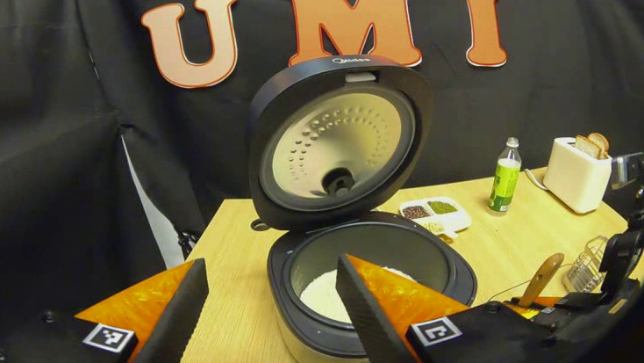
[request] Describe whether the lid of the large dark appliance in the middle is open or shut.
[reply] The lid is open, standing raised above the pot.
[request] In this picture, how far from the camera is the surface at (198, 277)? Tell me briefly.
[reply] The surface at (198, 277) sits 12.7 centimetres from the camera.
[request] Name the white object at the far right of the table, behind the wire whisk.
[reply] It is a toaster with slices of bread in it.
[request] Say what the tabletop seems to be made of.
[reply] The tabletop seems to be made of light-coloured wood.
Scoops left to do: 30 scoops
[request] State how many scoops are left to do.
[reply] 30 scoops
